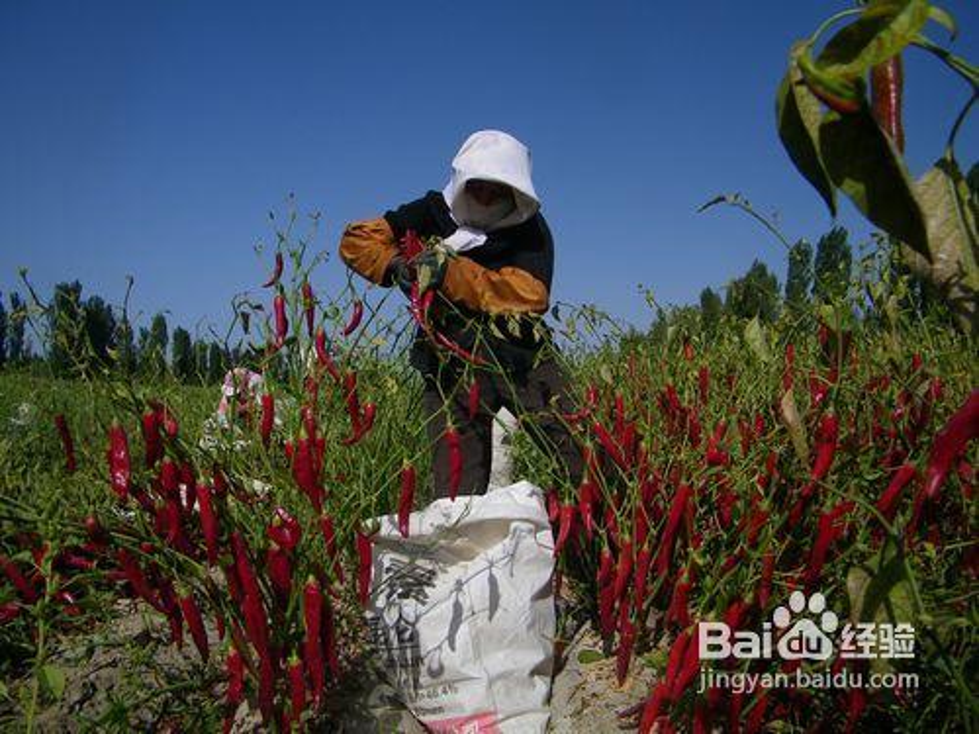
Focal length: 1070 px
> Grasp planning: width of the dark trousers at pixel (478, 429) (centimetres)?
40.7 cm
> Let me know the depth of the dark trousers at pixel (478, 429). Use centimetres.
359.0 cm
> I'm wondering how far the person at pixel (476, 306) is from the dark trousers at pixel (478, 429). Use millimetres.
430 mm
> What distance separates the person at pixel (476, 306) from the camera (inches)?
136.0 in
